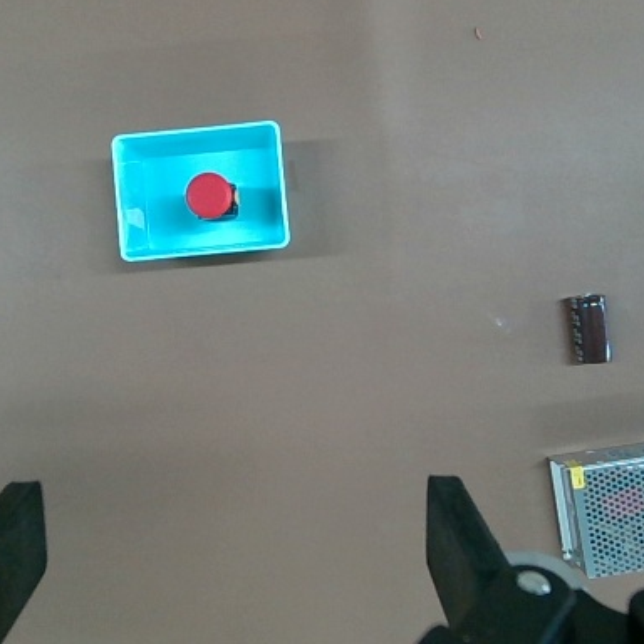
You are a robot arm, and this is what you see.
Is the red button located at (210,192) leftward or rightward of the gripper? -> left
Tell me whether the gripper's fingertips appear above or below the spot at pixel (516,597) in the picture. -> above
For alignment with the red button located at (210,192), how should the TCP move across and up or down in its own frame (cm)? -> left: 5, up: 8
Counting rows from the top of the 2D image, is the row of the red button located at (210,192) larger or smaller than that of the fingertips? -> smaller
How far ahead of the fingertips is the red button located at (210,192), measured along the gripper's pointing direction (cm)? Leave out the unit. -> 38
